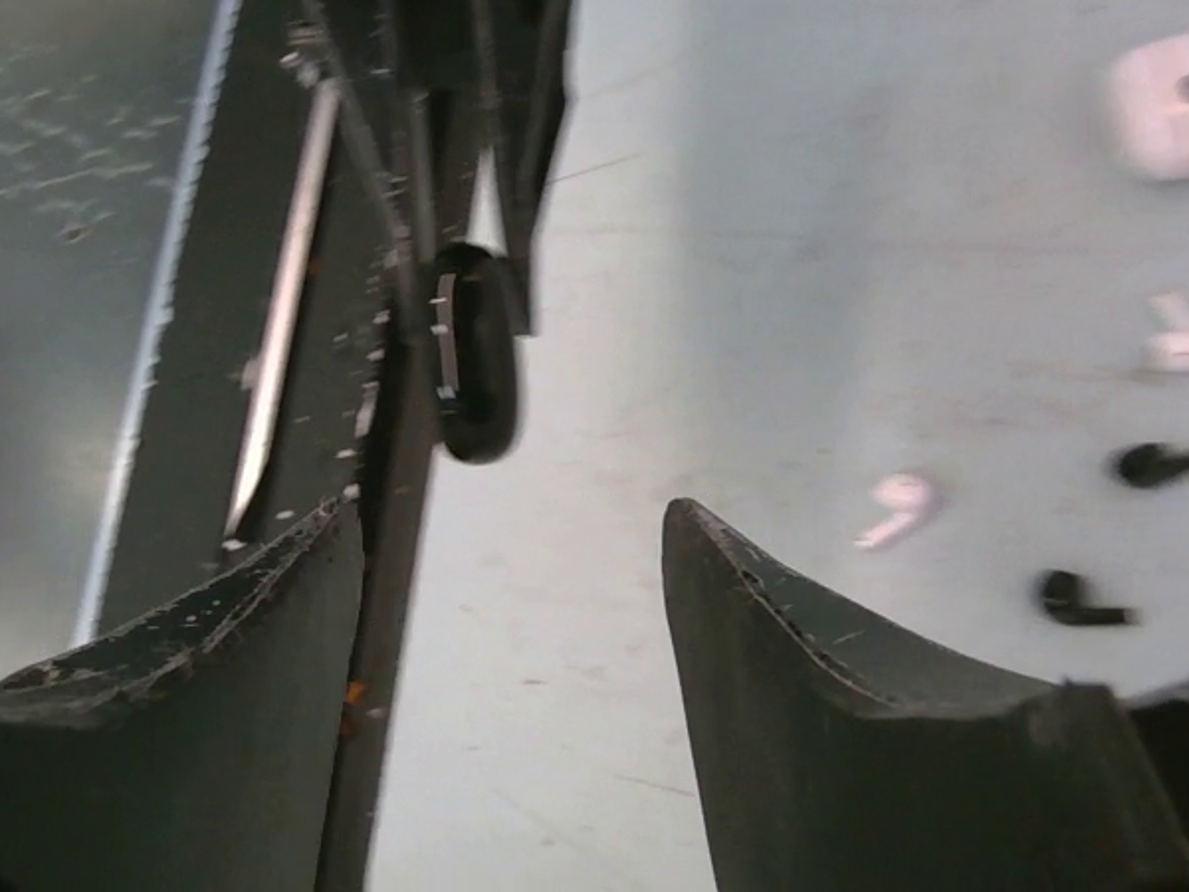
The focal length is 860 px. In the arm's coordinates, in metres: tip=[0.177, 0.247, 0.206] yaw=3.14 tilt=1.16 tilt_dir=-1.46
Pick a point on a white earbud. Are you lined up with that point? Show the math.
White earbud: at (1186, 347)
Spot straight below the gripper: (642, 588)
Offset right in the picture ≈ 0.194 m
Offset up in the picture ≈ 0.076 m
Picture right, in the arm's axes = (cos(yaw), sin(yaw)) = (cos(3.14), sin(3.14)) = (-1.000, 0.002)
Picture up, in the arm's axes = (-sin(yaw), cos(yaw)) = (-0.002, -1.000)
Move = offset right × picture right + offset up × picture up = 0.194 × (-1.000, 0.002) + 0.076 × (-0.002, -1.000) = (-0.194, -0.076) m
Target = tip + move = (0.177, 0.247) + (-0.194, -0.076) = (-0.017, 0.171) m
Length of the move = √((-0.194)² + (-0.076)²) = 0.208 m
Lined up (within 0.02 m)? 0.208 ≥ 0.02, so no
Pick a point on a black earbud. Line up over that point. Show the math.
Black earbud: at (1063, 585)
Spot straight below the gripper: (642, 588)
Offset right in the picture ≈ 0.146 m
Offset up in the picture ≈ -0.004 m
Picture right, in the arm's axes = (cos(yaw), sin(yaw)) = (cos(3.14), sin(3.14)) = (-1.000, 0.002)
Picture up, in the arm's axes = (-sin(yaw), cos(yaw)) = (-0.002, -1.000)
Move = offset right × picture right + offset up × picture up = 0.146 × (-1.000, 0.002) + (-0.004) × (-0.002, -1.000) = (-0.146, 0.004) m
Target = tip + move = (0.177, 0.247) + (-0.146, 0.004) = (0.031, 0.251) m
Length of the move = √((-0.146)² + 0.004²) = 0.146 m
Lined up before moving (within 0.02 m)? 0.146 ≥ 0.02, so no
